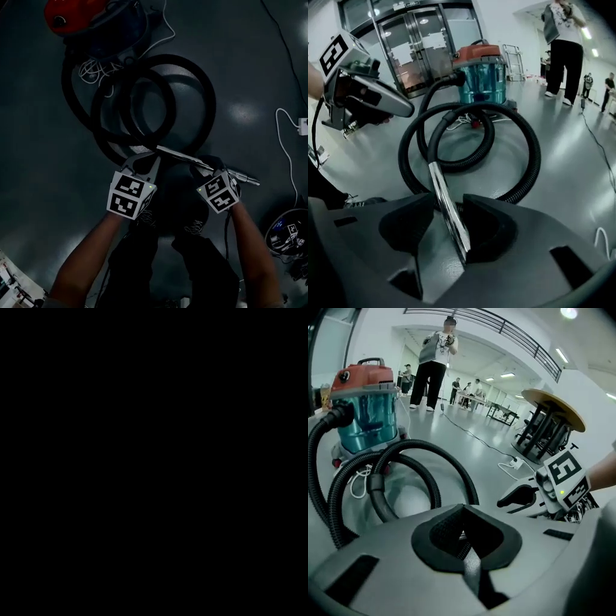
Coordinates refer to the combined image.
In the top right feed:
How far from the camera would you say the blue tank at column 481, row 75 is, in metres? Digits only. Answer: 0.385
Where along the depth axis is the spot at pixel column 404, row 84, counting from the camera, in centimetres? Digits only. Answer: 176.1
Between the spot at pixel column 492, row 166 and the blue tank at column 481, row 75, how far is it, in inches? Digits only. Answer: 17.7
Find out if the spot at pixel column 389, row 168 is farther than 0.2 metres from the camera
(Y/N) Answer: Y.
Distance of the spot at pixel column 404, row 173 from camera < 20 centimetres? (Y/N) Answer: N.
